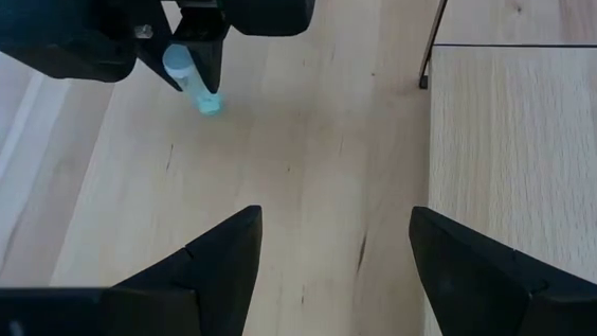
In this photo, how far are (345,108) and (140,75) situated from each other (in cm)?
19.4

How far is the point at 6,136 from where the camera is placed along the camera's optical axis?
12.78 inches

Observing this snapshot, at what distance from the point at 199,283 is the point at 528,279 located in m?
0.060

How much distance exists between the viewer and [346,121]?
27.3cm

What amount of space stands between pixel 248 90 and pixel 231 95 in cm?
1.5

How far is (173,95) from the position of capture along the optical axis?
0.307m

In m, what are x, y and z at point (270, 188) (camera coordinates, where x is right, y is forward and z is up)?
(-0.022, 0.267, -0.016)

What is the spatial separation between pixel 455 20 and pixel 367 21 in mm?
73

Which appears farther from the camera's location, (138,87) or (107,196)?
(138,87)

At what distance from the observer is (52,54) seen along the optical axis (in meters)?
0.134

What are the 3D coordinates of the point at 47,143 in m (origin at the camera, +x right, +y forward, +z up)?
(-0.229, 0.314, 0.022)

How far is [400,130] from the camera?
0.865ft

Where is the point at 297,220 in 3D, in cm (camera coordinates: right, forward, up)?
(0.0, 25.6, -3.9)

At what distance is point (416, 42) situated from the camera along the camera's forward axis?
28.3 cm

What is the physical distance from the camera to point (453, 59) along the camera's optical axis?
224mm

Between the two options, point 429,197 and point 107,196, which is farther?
point 107,196

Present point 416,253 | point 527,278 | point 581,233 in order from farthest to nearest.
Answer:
point 581,233 > point 416,253 > point 527,278

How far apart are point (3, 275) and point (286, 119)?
0.265 meters

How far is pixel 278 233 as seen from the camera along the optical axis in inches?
10.07

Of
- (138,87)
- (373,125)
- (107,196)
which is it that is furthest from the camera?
(138,87)

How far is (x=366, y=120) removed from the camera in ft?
0.887

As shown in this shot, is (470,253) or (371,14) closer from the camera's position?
(470,253)

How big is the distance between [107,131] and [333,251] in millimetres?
225
